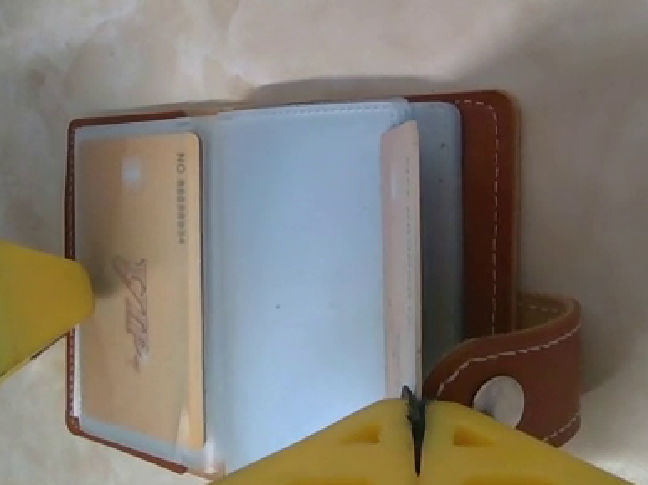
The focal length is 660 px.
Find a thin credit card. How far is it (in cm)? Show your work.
Pixel: (139, 183)
Edge pixels: (137, 136), (141, 432)
Span in pixels = sqrt((141 - 137)^2 + (432 - 136)^2) = 296 px
Real span ≈ 8.1 cm
Distance = focal length * real span / span in pixels = 660 * 8.1 / 296 = 18.1 cm
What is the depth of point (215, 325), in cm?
16.0
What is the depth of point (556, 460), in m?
0.072
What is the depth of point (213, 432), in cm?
16.1
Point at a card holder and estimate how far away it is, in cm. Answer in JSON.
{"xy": [523, 340], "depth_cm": 11.0}
